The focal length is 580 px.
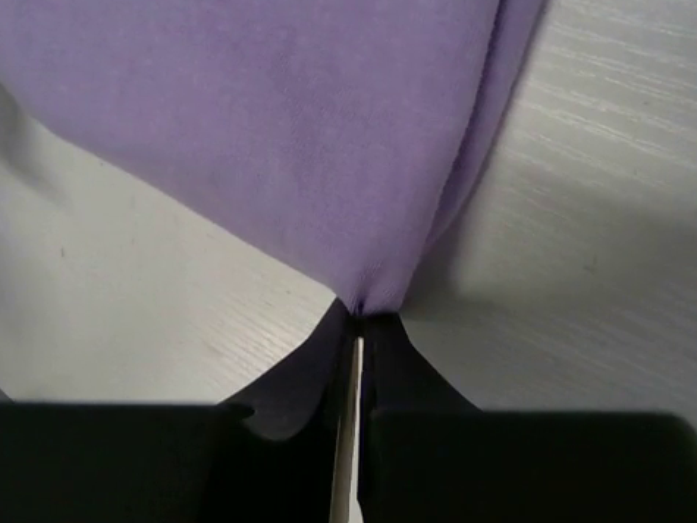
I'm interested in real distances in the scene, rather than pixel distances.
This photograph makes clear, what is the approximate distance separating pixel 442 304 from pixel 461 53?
0.197 ft

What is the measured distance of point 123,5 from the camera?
0.148 m

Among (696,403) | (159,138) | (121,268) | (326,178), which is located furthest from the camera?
(121,268)

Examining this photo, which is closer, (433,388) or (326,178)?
(433,388)

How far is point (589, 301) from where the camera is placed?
0.111m

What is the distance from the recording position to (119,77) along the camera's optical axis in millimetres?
159

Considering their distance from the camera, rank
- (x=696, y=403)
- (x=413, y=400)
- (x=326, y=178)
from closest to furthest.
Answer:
(x=413, y=400) → (x=696, y=403) → (x=326, y=178)

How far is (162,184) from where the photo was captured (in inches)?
6.72

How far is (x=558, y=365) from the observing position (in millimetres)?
123

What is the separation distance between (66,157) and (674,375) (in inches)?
8.69

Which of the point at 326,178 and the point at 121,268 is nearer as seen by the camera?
the point at 326,178

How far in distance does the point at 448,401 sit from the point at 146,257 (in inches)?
6.70

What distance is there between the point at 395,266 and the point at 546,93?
50mm

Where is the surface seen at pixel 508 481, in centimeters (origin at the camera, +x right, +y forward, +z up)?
(0.9, 3.1, -1.2)

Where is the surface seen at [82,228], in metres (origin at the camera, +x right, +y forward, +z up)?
(-0.111, 0.247, 0.014)

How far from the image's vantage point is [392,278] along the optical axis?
132 mm

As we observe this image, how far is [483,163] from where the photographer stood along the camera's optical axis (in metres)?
0.113

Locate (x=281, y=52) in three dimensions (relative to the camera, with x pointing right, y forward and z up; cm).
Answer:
(-1.4, 12.4, 4.5)

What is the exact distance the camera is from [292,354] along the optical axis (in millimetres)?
101

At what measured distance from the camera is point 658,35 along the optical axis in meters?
0.084

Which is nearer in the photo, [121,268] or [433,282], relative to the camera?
[433,282]

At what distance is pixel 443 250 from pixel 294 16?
0.194ft

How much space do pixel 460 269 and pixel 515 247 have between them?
0.63 inches
